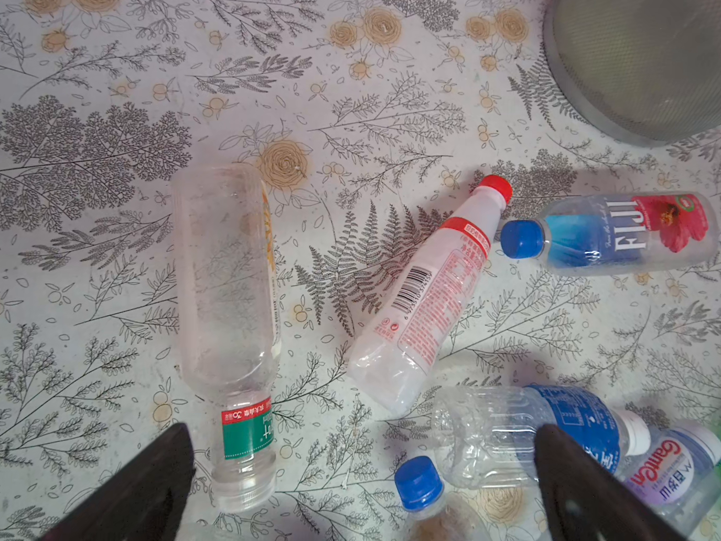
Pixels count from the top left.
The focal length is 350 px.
Suppose you drive the end effector forward by 7 cm. Would you still come up short of the red-capped white bottle at (397, 345)? Reply YES or NO.
=> YES.
How far are the fingers' ends from the Fiji bottle at (610, 233)? I need it in cm. Leave out the unit.
=> 26.3
For alignment with the red-capped white bottle at (397, 345), is a rightward move of the end effector required? Reply YES or NO.
=> YES.
